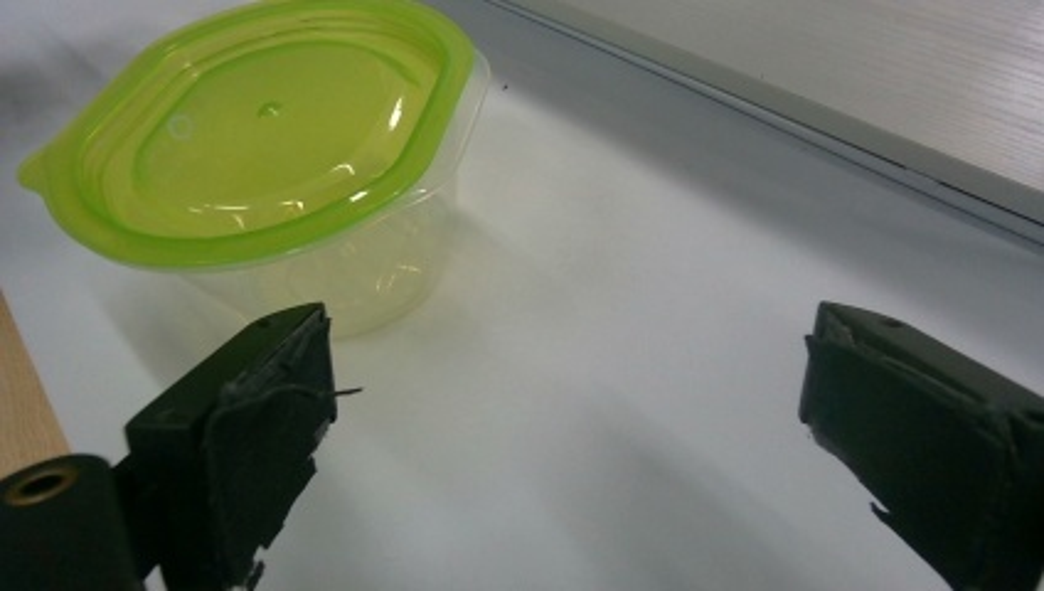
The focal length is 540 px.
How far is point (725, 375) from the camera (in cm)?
14.7
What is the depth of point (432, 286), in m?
0.17
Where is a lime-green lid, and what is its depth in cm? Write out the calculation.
Position in the image: (262, 129)
Opposite edges: (64, 228), (458, 31)
Size in the image = sqrt((458 - 64)**2 + (228 - 31)**2) = 441 px
Real size ~ 10.5 cm
Distance from the camera = focal length * real size / size in the image = 540 * 10.5 / 441 = 12.9 cm
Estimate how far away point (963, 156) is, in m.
0.16
